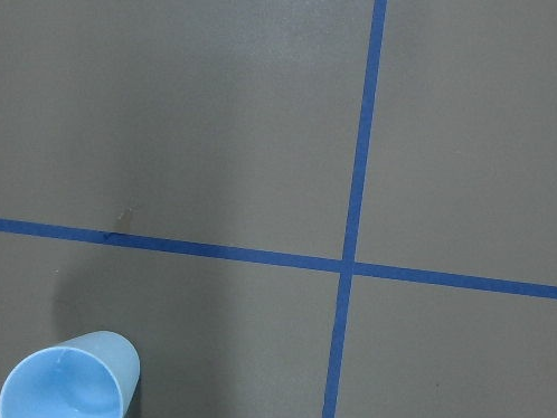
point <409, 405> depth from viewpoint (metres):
0.416
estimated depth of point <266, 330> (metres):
0.414
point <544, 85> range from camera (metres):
0.413
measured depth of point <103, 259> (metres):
0.411
